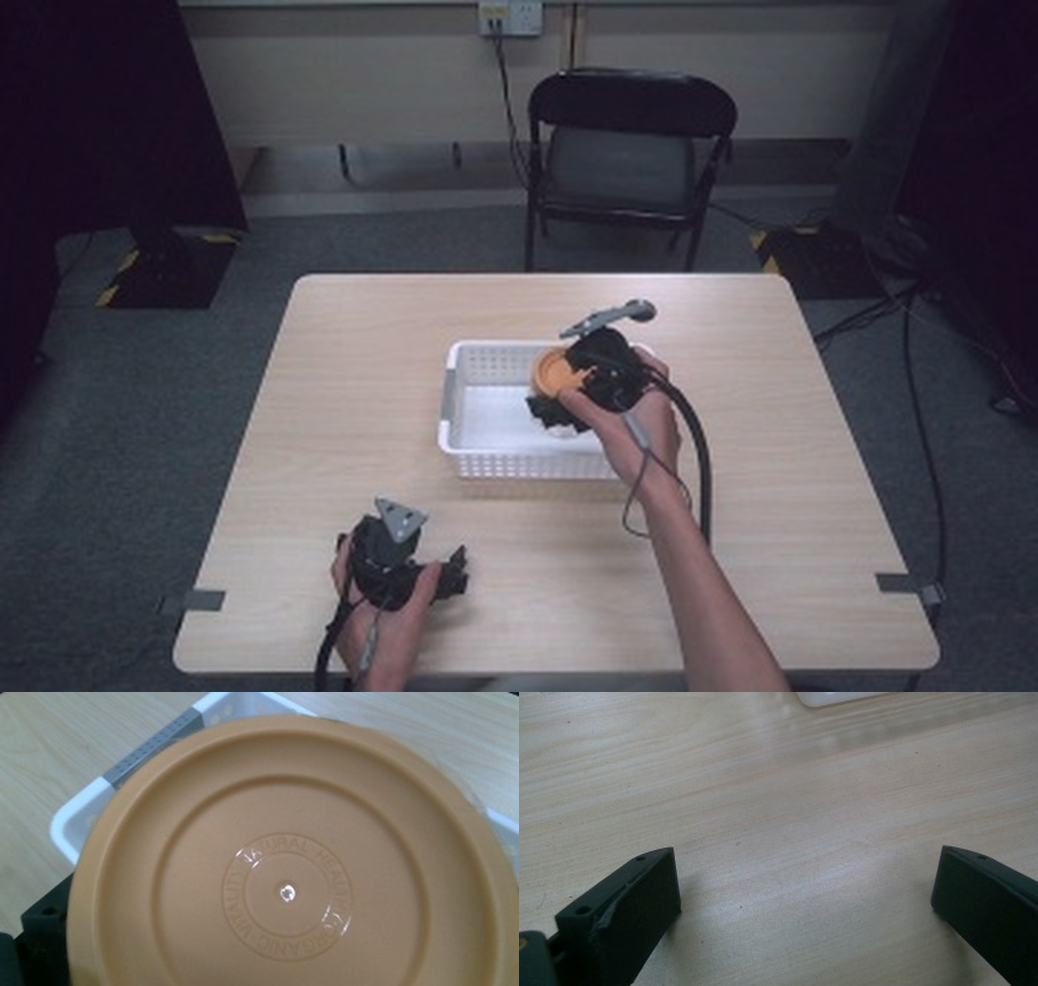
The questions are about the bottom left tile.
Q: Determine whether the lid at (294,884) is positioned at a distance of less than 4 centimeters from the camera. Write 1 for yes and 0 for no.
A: 0
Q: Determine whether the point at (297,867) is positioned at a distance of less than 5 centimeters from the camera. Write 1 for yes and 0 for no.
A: 0
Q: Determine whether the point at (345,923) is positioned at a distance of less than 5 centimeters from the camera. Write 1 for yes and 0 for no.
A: 0
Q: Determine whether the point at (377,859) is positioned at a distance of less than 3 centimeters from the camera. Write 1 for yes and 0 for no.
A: 0
